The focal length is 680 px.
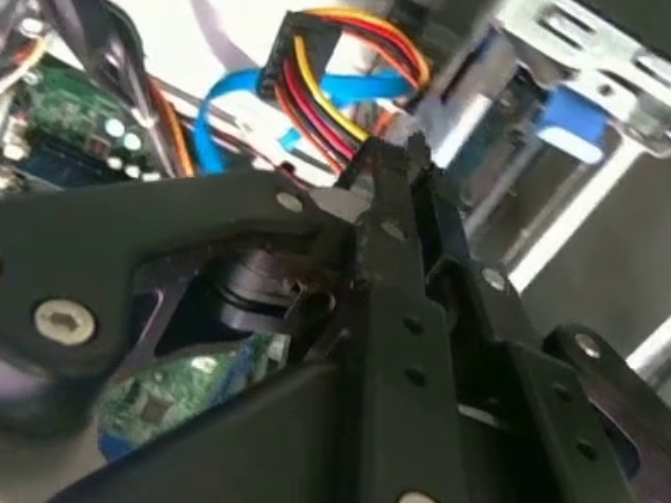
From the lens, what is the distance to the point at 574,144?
0.536 feet

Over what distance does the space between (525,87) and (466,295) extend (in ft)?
0.256

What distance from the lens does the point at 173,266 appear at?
92 mm

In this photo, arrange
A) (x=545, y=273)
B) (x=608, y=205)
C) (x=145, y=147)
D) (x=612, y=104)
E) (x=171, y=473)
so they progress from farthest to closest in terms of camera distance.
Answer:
1. (x=145, y=147)
2. (x=545, y=273)
3. (x=608, y=205)
4. (x=612, y=104)
5. (x=171, y=473)

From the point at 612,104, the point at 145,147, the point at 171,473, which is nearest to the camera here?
the point at 171,473

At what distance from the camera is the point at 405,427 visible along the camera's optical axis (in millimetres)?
73

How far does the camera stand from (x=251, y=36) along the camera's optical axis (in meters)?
0.315

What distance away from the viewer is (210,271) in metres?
0.106

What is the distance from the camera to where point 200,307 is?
0.106m

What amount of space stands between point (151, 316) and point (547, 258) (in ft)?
0.421

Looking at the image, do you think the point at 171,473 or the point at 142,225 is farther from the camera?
the point at 142,225

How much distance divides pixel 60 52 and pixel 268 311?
256mm

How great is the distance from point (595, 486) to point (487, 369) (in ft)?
0.096

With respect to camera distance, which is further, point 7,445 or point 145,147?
point 145,147

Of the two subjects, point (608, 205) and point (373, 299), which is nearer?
point (373, 299)

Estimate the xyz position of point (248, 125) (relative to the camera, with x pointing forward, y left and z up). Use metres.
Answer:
(0.288, 0.037, 0.054)

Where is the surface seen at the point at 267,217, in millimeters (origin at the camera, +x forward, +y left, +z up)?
(105, 10, 5)

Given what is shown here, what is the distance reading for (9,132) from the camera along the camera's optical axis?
32.4cm

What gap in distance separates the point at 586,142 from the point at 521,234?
0.037 meters

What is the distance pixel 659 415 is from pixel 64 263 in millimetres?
91

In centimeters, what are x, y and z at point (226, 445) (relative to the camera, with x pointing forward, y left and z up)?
(7.0, 1.1, -2.0)

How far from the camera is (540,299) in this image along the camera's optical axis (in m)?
0.298

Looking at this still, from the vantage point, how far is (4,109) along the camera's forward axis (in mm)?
328
